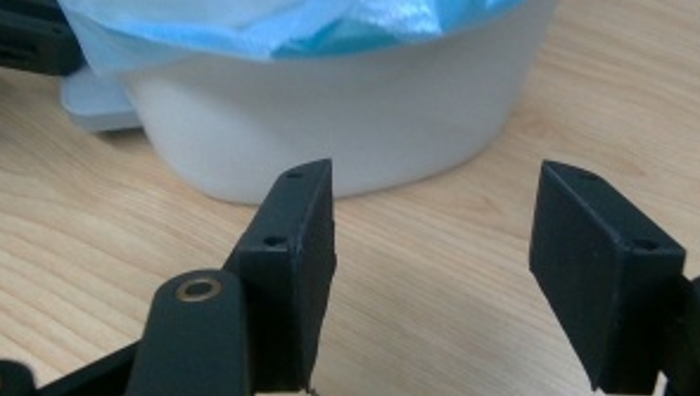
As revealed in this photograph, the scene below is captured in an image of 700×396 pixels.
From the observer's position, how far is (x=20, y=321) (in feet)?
0.670

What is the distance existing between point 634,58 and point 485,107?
151mm

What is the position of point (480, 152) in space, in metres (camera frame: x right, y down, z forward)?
(0.066, -0.023, 0.254)

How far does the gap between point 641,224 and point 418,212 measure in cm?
15.8

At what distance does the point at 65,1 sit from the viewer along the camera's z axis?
0.143 m

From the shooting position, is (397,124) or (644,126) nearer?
(397,124)

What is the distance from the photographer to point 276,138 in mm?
192

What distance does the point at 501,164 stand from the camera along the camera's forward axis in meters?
0.251

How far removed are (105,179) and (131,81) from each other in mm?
79

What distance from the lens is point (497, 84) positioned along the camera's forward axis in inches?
8.12

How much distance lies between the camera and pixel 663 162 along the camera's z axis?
0.253 metres

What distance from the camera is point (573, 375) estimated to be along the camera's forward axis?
0.193m

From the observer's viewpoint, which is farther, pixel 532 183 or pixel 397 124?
pixel 532 183

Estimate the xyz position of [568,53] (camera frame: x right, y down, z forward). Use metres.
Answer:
(0.132, -0.088, 0.301)

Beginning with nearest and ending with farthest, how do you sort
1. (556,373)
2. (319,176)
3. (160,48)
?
(319,176) < (160,48) < (556,373)

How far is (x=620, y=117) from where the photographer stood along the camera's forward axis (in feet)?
0.887

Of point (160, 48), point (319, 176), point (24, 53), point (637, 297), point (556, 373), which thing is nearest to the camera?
point (637, 297)

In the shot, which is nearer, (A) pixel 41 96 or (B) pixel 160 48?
(B) pixel 160 48

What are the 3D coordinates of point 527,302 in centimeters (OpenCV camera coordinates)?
(7.4, 4.3, 20.9)

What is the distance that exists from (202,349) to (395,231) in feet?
0.566

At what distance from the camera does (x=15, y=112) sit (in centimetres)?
26.5

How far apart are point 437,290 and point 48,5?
0.206 meters

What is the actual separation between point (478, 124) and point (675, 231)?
0.349ft
